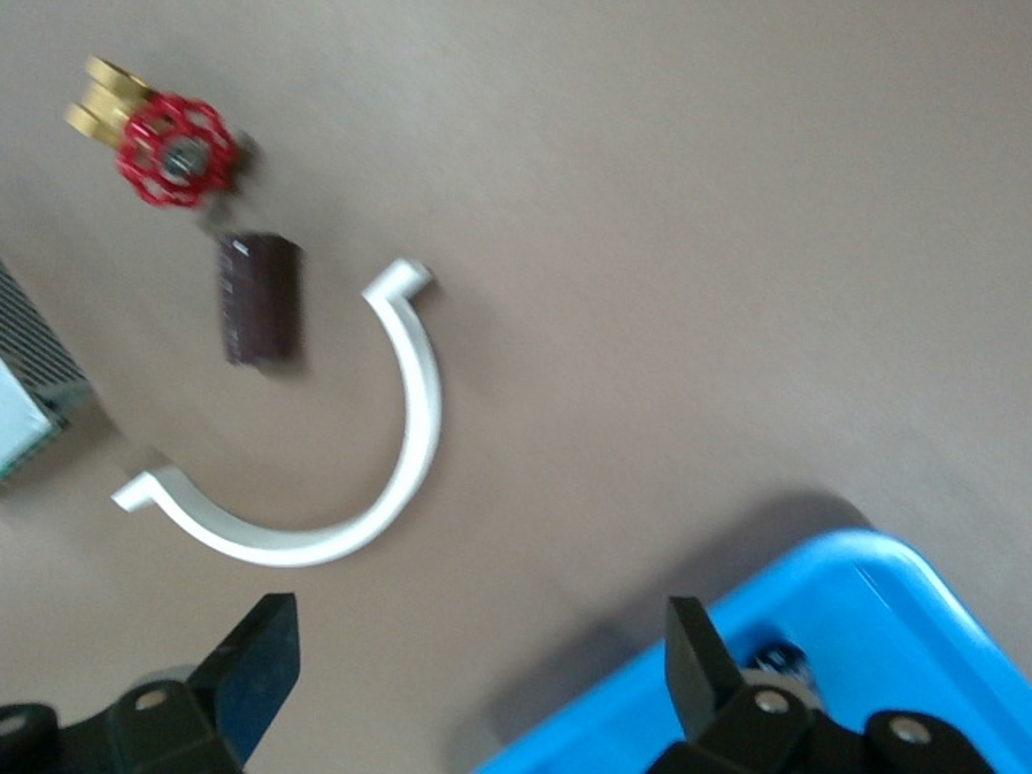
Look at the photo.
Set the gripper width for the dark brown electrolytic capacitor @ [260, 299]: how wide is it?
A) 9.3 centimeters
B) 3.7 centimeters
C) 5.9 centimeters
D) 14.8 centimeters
B)

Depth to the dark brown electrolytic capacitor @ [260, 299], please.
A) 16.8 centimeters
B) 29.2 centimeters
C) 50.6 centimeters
B)

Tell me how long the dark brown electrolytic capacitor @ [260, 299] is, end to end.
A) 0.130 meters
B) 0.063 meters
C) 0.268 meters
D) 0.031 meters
B)

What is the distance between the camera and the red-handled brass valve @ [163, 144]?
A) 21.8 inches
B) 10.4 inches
B)

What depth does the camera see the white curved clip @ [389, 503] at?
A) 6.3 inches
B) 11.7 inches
B)

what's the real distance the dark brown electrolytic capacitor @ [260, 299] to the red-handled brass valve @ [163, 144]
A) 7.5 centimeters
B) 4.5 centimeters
A)

